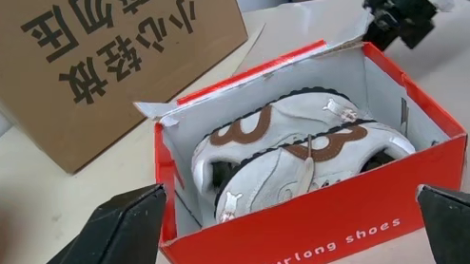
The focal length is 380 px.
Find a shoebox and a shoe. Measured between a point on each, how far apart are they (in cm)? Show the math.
Shoebox: at (70, 35), depth ≈ 40.9 cm
Shoe: at (283, 173), depth ≈ 26.2 cm
Offset in the image plane ≈ 27.5 cm
Depth offset = 40.9 - 26.2 = 14.7 cm
Straight-line distance = √(offset in the image plane² + depth offset²) = √(27.5² + 14.7²) = 31.2 cm
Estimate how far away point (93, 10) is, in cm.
41.8
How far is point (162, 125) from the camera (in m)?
0.325
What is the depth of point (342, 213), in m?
0.231
